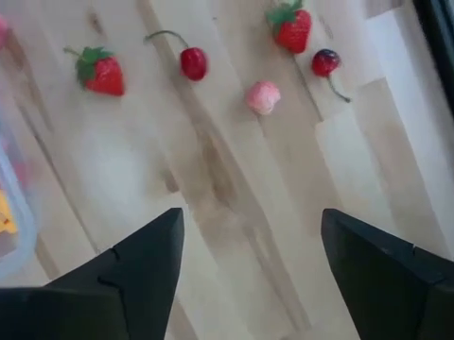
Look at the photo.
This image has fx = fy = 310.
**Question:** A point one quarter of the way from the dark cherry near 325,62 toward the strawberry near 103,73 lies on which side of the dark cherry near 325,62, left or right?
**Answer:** left

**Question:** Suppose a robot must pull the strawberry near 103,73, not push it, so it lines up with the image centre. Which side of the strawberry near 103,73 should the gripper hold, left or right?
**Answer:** right

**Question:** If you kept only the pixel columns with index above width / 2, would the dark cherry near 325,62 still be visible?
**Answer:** yes

